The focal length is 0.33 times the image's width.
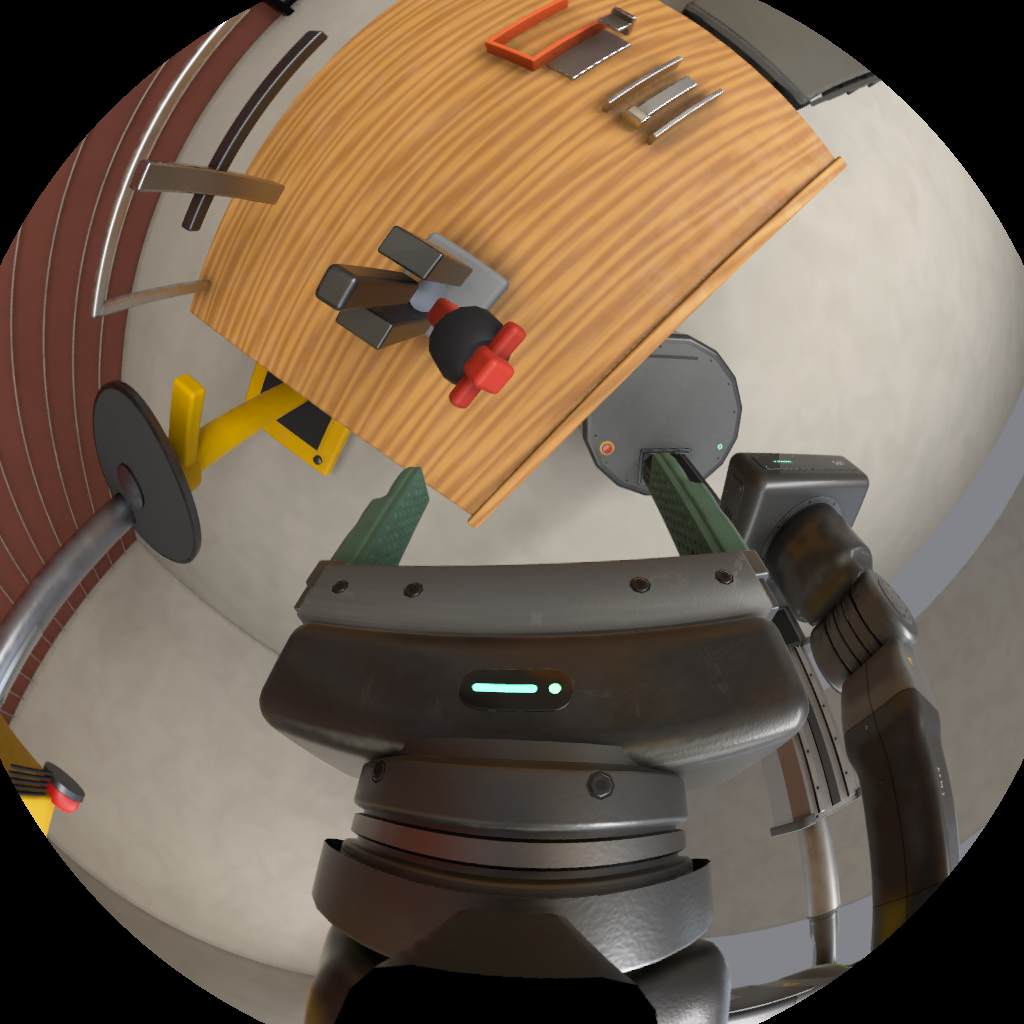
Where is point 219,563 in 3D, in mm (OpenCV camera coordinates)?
(-2259, 398, 1948)

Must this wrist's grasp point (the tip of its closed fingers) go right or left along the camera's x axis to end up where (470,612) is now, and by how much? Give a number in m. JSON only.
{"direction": "left", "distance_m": 0.020}

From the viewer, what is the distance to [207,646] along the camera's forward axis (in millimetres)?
2127

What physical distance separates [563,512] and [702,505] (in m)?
1.377

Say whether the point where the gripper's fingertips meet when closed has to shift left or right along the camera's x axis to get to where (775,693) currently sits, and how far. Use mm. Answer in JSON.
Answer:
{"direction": "right", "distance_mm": 34}

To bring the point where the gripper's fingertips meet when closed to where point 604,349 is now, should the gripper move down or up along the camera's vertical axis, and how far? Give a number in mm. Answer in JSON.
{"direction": "up", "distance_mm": 208}

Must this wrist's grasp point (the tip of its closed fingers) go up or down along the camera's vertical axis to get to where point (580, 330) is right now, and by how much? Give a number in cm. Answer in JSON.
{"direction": "up", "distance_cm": 22.9}

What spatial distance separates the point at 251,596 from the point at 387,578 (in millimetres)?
2964

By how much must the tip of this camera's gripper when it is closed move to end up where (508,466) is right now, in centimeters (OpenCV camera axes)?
(-1.7, -5.5, 37.8)

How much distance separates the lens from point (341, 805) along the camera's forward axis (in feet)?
6.636

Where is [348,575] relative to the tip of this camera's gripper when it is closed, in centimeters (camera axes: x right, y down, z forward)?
(-5.4, 3.3, -8.2)

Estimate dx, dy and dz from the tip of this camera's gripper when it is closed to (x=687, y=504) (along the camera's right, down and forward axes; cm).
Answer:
(5.2, 1.4, -4.9)

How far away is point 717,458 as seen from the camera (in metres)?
1.010

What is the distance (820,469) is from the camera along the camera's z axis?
0.341 metres

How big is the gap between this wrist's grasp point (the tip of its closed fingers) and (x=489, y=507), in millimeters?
416

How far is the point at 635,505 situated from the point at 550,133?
1365 millimetres

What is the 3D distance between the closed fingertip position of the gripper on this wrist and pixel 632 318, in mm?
372

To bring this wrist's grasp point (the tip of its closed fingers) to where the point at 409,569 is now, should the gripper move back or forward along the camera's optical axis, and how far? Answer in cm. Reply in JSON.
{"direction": "back", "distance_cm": 8.2}

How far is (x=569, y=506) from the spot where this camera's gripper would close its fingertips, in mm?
1318

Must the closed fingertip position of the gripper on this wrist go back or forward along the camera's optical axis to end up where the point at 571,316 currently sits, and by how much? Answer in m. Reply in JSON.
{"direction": "forward", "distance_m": 0.241}
